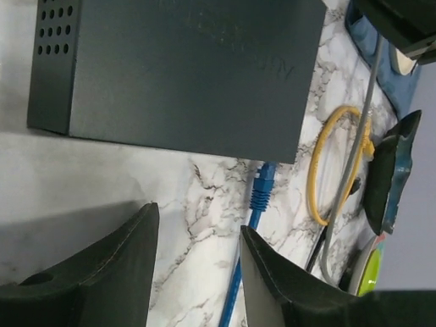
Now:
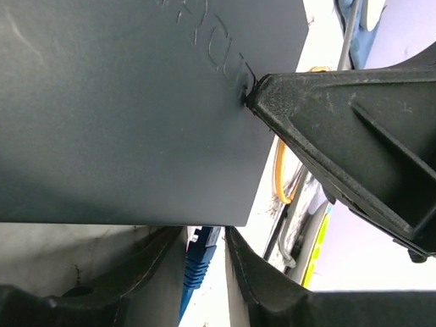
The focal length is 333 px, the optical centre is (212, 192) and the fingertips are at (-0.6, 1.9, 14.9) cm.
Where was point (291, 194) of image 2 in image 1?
[329, 218]
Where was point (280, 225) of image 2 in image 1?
[319, 246]
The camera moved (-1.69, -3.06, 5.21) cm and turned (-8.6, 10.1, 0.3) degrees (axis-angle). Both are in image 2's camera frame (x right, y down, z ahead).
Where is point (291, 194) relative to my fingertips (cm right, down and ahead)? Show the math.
Match in image 1: (329, 218)
Lens distortion: small
Corrected for the turn = (329, 218) rotated by (8.6, -10.1, -0.3) degrees = (266, 167)
Disparity in y = 167 - 194 = -27 px
Pixels from centre = 167 - 192 = -25 px
Depth = (focal length × move down - pixels from centre × move ahead) / disparity = (333 × (-3.06) - (-25) × 5.21) / (-27) = (-1018.98 - (-130.25)) / (-27) = -888.73 / (-27) = 32.9 cm
Right of the camera = (x - centre x) × depth / focal length = (291 - 212) × 32.9 / 333 = 7.8 cm
Down from the camera = (y - centre y) × depth / focal length = (194 - 192) × 32.9 / 333 = 0.2 cm
From the fingertips = (right, down, depth) - fingertips = (7.8, 0.2, 32.9) - (-0.6, 1.9, 14.9) = (8.4, -1.7, 18.0) cm
Would the fingertips close on that exact spot? no
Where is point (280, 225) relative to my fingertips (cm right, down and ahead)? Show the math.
Match in image 1: (319, 246)
Lens distortion: small
Corrected for the turn = (319, 246) rotated by (8.6, -10.1, -0.3) degrees = (256, 194)
Disparity in y = 194 - 225 = -31 px
Pixels from centre = 194 - 192 = 2 px
Depth = (focal length × move down - pixels from centre × move ahead) / disparity = (333 × (-3.06) - 2 × 5.21) / (-31) = (-1018.98 - 10.42) / (-31) = -1029.4 / (-31) = 33.2 cm
Right of the camera = (x - centre x) × depth / focal length = (280 - 212) × 33.2 / 333 = 6.8 cm
Down from the camera = (y - centre y) × depth / focal length = (225 - 192) × 33.2 / 333 = 3.3 cm
From the fingertips = (right, down, depth) - fingertips = (6.8, 3.3, 33.2) - (-0.6, 1.9, 14.9) = (7.4, 1.4, 18.3) cm
Would the fingertips close on that exact spot? no
